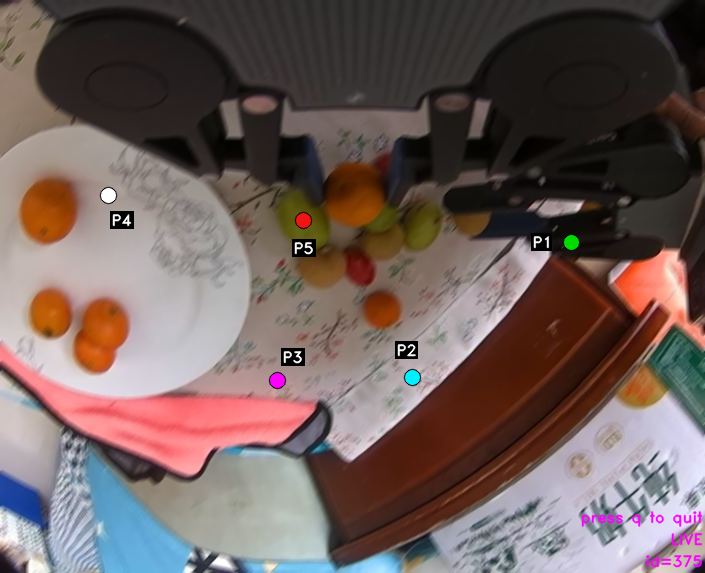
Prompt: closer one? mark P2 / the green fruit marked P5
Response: Measured from the camera, the closer of mark P2 and the green fruit marked P5 is the green fruit marked P5.

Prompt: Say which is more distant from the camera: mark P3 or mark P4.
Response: Seen from the camera, of mark P3 and mark P4 the further one is mark P3.

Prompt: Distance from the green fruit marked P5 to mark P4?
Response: The straight-line distance between mark P4 and the green fruit marked P5 is 10.9 cm.

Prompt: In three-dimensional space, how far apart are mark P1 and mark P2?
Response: Measured point to point, mark P1 and mark P2 are 22.1 cm apart.

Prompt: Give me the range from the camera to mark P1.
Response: The z-distance from the camera to mark P1 is 18.2 cm.

